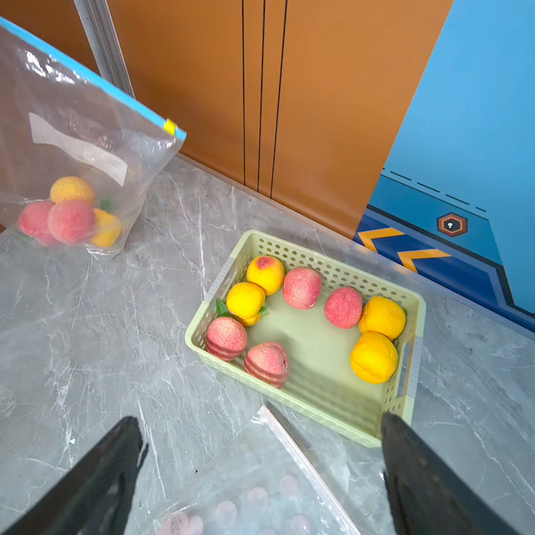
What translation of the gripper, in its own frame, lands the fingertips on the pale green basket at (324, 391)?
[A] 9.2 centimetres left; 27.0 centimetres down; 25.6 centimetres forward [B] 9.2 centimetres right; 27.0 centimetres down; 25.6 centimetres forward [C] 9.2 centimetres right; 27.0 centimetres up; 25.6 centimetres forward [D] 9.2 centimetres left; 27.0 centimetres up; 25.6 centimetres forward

B

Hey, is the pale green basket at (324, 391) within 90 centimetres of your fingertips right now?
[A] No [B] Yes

B

